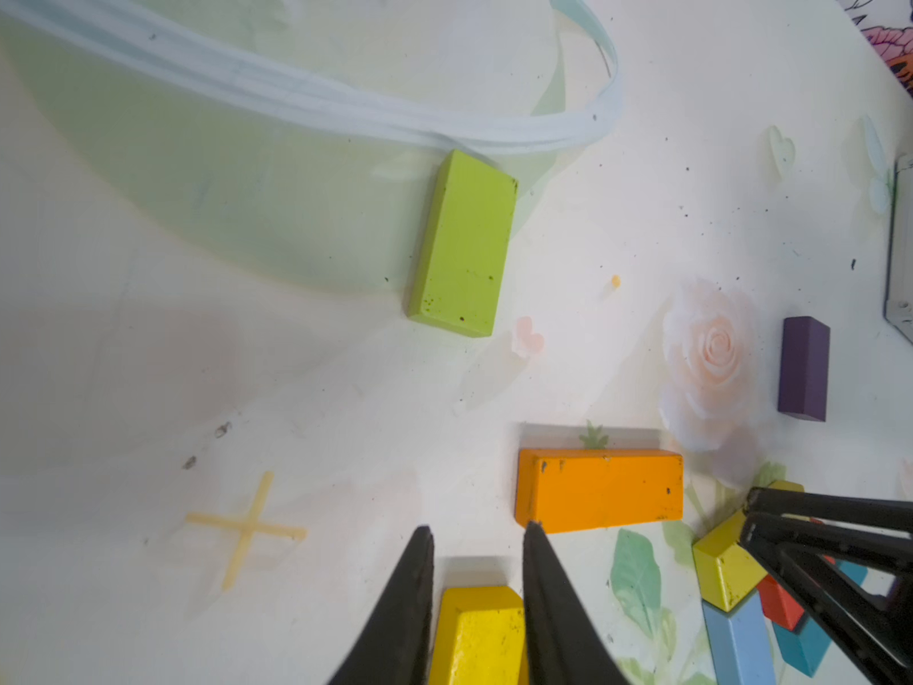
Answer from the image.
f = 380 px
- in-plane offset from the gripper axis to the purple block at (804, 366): 0.206 m right and 0.041 m down
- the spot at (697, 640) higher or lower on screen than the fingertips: lower
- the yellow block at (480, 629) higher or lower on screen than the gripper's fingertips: lower
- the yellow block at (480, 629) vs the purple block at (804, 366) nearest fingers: yellow block
